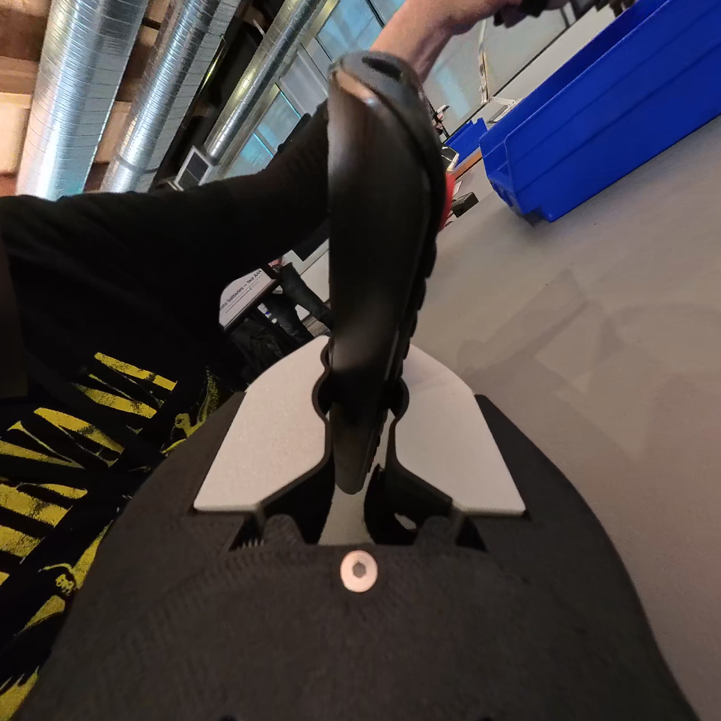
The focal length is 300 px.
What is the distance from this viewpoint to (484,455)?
7.5 centimetres

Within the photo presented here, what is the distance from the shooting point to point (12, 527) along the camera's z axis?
8.89 inches

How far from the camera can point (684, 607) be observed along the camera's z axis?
0.295 feet

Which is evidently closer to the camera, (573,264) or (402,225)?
(402,225)

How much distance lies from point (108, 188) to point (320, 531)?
15.322ft

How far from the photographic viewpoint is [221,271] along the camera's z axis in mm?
419

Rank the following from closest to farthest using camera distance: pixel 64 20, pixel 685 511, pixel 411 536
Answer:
pixel 685 511
pixel 411 536
pixel 64 20

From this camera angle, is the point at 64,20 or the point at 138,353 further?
the point at 64,20

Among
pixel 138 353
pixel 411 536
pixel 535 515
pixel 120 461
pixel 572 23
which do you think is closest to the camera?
pixel 535 515

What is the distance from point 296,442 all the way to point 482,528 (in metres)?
0.046

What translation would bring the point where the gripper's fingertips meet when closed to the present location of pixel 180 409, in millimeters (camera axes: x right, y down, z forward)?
(-203, 64, 198)

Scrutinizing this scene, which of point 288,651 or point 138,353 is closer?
point 288,651

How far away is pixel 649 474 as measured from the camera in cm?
11.8

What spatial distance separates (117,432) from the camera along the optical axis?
0.950 ft

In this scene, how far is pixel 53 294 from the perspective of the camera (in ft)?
0.965

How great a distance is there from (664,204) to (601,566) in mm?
291

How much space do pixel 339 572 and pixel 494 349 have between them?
0.730 feet

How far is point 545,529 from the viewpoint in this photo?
0.195 ft

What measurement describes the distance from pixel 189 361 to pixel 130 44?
3.340m

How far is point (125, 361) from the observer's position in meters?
0.318

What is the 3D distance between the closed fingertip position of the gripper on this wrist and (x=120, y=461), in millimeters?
285

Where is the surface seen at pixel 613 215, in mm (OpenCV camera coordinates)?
(216, -124, 259)

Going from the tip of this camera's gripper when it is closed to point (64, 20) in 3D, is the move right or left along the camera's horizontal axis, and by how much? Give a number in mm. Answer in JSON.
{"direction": "left", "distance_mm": 1914}

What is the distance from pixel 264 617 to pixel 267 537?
14 mm

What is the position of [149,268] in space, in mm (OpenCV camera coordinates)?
(-249, -108, 357)

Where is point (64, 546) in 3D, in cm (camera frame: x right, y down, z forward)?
(-23.5, 14.8, 24.0)

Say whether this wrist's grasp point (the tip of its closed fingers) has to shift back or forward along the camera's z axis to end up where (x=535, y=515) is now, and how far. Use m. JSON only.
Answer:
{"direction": "back", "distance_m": 0.082}
